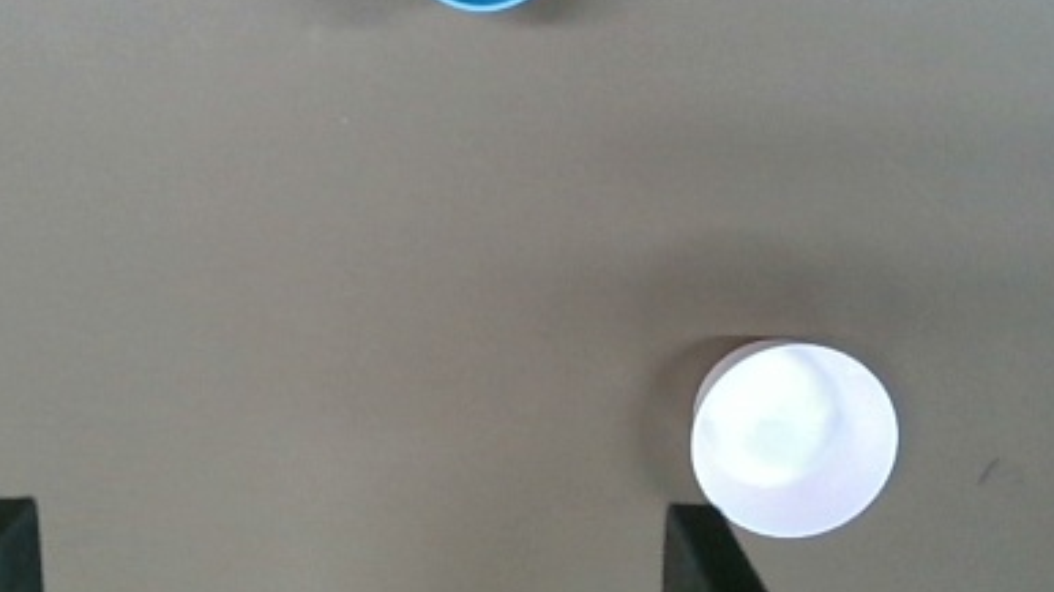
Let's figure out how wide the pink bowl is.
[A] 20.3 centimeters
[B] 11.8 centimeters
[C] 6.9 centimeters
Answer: B
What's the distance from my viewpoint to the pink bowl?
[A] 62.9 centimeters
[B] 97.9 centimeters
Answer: A
